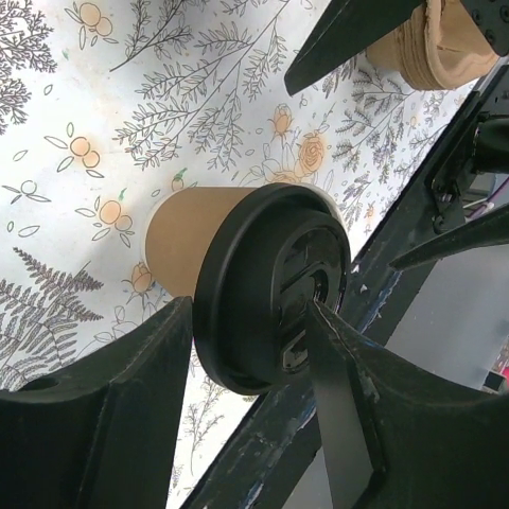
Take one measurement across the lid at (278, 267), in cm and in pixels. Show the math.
Physical size ≈ 8.6 cm
Edges: (220, 384), (316, 193)
Size in the image = √((316 - 220)² + (384 - 193)²) = 214 px
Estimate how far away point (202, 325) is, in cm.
14.6
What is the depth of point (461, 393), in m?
0.07
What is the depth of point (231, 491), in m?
0.35
